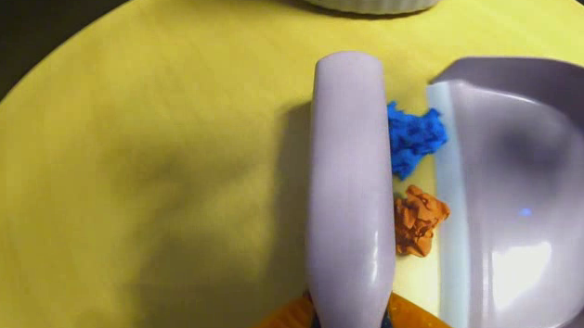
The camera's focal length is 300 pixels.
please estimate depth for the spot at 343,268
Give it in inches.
Roughly 4.3 inches.

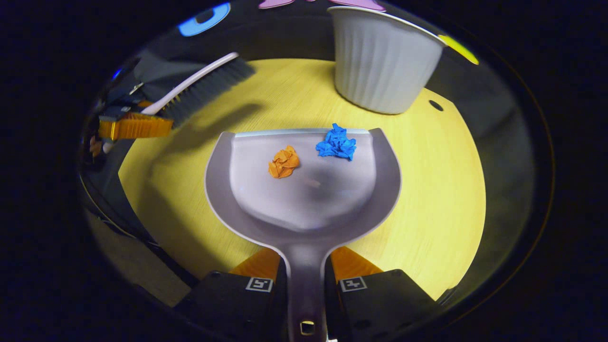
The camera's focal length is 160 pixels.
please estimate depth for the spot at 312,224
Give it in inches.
Roughly 6.1 inches.

